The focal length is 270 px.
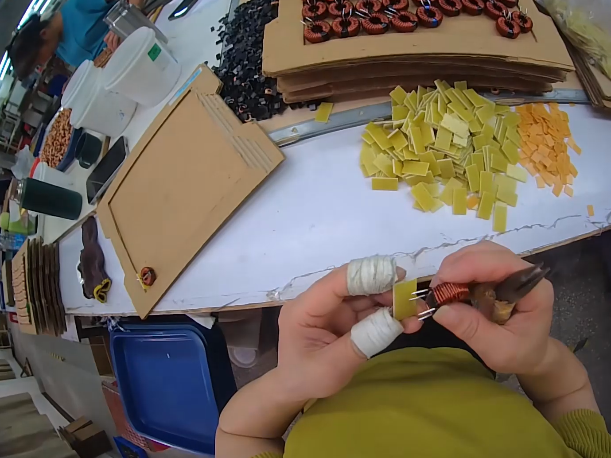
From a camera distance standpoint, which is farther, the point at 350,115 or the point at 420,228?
the point at 350,115

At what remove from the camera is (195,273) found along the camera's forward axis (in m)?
0.348

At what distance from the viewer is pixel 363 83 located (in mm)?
271

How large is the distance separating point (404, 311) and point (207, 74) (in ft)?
1.339

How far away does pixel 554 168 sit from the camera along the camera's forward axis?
21.2cm

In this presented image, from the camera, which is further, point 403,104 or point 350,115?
point 350,115

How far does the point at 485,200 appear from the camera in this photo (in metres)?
0.243

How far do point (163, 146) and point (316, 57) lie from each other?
10.73 inches

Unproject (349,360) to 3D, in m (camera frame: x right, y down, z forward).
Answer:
(0.025, 0.081, 0.152)

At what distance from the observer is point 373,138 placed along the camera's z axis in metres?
0.284

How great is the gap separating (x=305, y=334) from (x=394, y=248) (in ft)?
0.506

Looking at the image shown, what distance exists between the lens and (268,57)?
0.239 meters

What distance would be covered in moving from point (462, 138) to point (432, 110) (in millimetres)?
42

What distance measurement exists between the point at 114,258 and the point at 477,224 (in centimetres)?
55.5

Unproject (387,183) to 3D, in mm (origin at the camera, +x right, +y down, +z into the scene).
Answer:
(86, -48, 277)

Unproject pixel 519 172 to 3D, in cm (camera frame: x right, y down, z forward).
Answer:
(23.9, -6.7, 23.3)

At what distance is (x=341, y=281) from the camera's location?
15.1cm

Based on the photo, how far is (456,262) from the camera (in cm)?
13.2

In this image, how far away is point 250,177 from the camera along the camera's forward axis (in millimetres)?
314

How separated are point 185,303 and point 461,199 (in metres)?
0.377
